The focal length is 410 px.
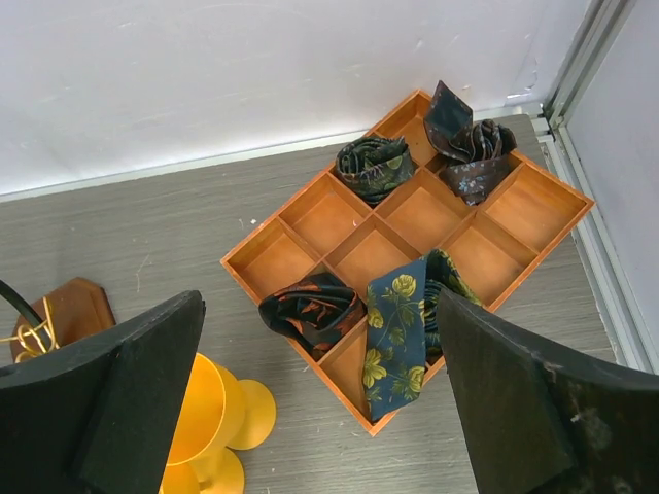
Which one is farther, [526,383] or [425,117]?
[425,117]

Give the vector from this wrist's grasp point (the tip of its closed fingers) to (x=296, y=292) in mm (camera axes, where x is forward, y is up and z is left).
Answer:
(271, -25, 27)

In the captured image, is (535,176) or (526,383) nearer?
(526,383)

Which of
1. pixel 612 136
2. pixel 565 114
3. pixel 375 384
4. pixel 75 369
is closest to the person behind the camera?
pixel 75 369

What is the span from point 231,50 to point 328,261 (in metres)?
0.269

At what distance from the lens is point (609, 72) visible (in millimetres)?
452

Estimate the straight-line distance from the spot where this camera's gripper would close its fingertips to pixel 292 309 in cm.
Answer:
30.7

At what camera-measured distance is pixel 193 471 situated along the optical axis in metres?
0.390

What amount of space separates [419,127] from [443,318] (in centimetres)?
46.9

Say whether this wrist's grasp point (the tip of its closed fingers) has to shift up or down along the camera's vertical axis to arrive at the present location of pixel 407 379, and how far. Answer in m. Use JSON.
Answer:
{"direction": "down", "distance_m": 0.107}

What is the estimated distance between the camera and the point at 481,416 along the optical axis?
108mm

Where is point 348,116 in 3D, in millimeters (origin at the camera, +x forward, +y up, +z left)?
(576, 192, -35)

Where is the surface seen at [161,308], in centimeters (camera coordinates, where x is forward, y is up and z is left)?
(12.2, -1.7, 4.9)

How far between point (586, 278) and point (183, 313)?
0.473 meters

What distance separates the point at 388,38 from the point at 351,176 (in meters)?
0.165

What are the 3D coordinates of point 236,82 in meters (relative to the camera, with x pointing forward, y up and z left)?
(0.505, 0.212, 0.110)

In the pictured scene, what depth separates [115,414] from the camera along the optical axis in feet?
0.292

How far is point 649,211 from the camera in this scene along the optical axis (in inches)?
16.41

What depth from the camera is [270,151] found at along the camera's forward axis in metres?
0.602

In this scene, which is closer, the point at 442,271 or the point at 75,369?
the point at 75,369

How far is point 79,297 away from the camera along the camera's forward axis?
537 millimetres

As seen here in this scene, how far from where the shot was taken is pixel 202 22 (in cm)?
42.9

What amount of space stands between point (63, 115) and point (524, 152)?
1.999ft

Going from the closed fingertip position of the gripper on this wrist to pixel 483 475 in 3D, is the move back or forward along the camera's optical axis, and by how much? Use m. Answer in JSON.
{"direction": "back", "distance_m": 0.043}

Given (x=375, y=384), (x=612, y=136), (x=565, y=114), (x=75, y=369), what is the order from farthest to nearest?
(x=565, y=114)
(x=612, y=136)
(x=375, y=384)
(x=75, y=369)

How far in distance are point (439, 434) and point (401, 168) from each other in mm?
293

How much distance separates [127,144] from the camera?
590 mm
